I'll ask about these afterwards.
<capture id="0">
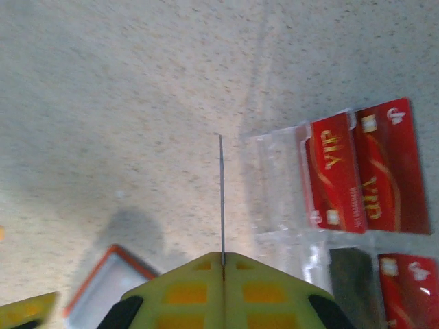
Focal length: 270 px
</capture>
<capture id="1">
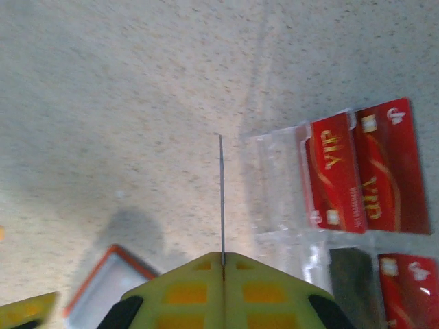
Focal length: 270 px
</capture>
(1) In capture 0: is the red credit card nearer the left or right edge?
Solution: right
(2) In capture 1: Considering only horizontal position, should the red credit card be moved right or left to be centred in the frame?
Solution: left
